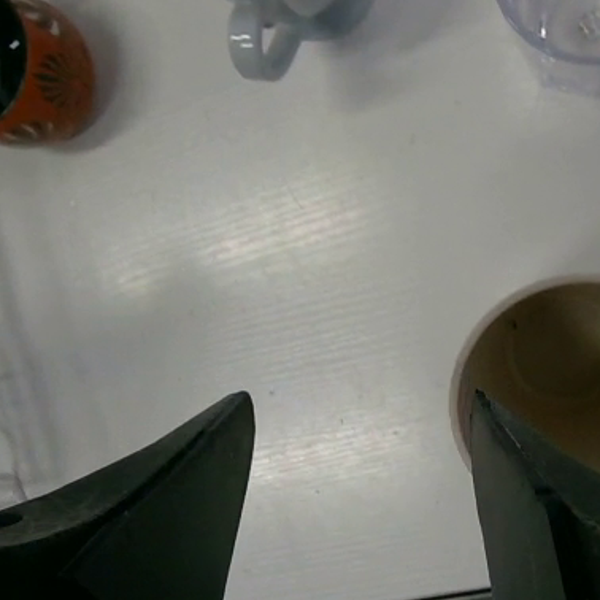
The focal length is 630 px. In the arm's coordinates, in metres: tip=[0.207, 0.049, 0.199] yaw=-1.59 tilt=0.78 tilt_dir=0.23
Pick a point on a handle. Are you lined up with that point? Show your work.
Handle: pixel (257, 62)
Going straight down, the gripper lands at: (461, 323)
Error right in the picture ≈ -0.077 m
Error up in the picture ≈ 0.118 m
Picture right, in the arm's axes = (cos(yaw), sin(yaw)) = (cos(-1.59), sin(-1.59)) = (-0.019, -1.000)
Picture up, in the arm's axes = (-sin(yaw), cos(yaw)) = (1.000, -0.019)
Move = error right × picture right + error up × picture up = -0.077 × (-0.019, -1.000) + 0.118 × (1.000, -0.019) = (0.119, 0.075) m
Target = tip + move = (0.207, 0.049) + (0.119, 0.075) = (0.326, 0.124) m
Length of the move = √(0.119² + 0.075²) = 0.141 m
Lined up (within 0.02 m)? 0.141 ≥ 0.02, so no
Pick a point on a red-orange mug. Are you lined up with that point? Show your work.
Red-orange mug: pixel (3, 62)
Going straight down, the gripper lands at: (461, 323)
Error right in the picture ≈ -0.265 m
Error up in the picture ≈ 0.149 m
Picture right, in the arm's axes = (cos(yaw), sin(yaw)) = (cos(-1.59), sin(-1.59)) = (-0.019, -1.000)
Picture up, in the arm's axes = (-sin(yaw), cos(yaw)) = (1.000, -0.019)
Move = error right × picture right + error up × picture up = -0.265 × (-0.019, -1.000) + 0.149 × (1.000, -0.019) = (0.154, 0.262) m
Target = tip + move = (0.207, 0.049) + (0.154, 0.262) = (0.361, 0.311) m
Length of the move = √(0.154² + 0.262²) = 0.304 m
Lined up (within 0.02 m)? 0.304 ≥ 0.02, so no
